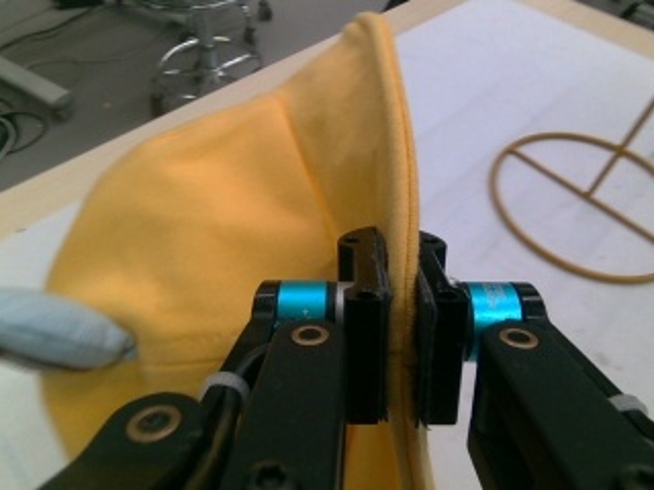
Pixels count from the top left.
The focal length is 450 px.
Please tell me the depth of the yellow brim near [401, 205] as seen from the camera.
Approximately 100 millimetres
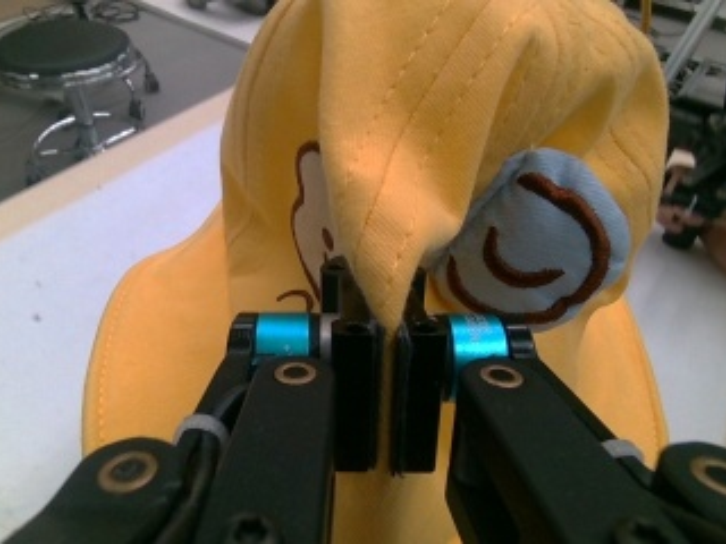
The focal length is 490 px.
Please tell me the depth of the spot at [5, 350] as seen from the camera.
Approximately 306 millimetres
